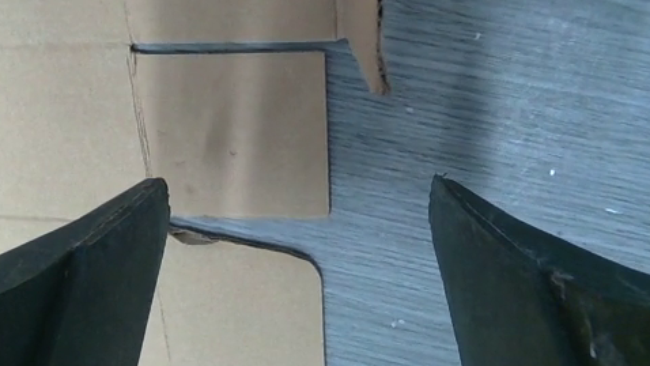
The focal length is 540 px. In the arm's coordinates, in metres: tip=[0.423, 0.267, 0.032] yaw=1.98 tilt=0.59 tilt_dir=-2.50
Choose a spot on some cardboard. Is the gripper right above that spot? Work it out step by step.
Cardboard: at (231, 362)
Going straight down, the gripper lands at: (301, 166)
Gap right in the picture ≈ -0.028 m
Gap up in the picture ≈ -0.082 m
Picture right, in the arm's axes = (cos(yaw), sin(yaw)) = (cos(1.98), sin(1.98)) = (-0.398, 0.917)
Picture up, in the arm's axes = (-sin(yaw), cos(yaw)) = (-0.917, -0.398)
Move = gap right * picture right + gap up * picture up = -0.028 * (-0.398, 0.917) + (-0.082) * (-0.917, -0.398) = (0.086, 0.007) m
Target = tip + move = (0.423, 0.267) + (0.086, 0.007) = (0.509, 0.274) m
Distance to move = sqrt(0.086^2 + 0.007^2) = 0.086 m
Lined up (within 0.02 m)? 0.086 >= 0.02, so no
